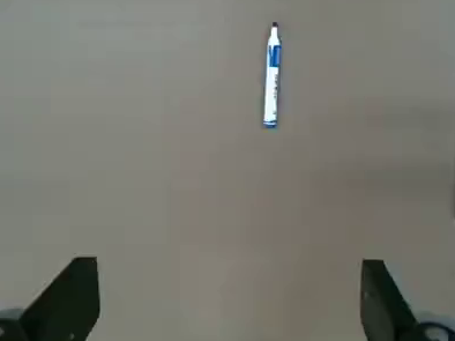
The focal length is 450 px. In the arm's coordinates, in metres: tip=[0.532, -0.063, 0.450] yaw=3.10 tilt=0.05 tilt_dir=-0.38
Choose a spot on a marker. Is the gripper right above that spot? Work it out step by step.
Marker: at (271, 75)
Where the gripper would land: (270, 121)
Gap right in the image ≈ 0.002 m
Gap up in the image ≈ 0.061 m
Image right, in the arm's axes = (cos(yaw), sin(yaw)) = (cos(3.10), sin(3.10)) = (-0.999, 0.042)
Image up, in the arm's axes = (-sin(yaw), cos(yaw)) = (-0.042, -0.999)
Move = gap right * image right + gap up * image up = 0.002 * (-0.999, 0.042) + 0.061 * (-0.042, -0.999) = (-0.005, -0.061) m
New position = tip + move = (0.532, -0.063) + (-0.005, -0.061) = (0.527, -0.124) m
Length of the move = sqrt((-0.005)^2 + (-0.061)^2) = 0.061 m
Lined up (within 0.02 m)? 0.061 >= 0.02, so no
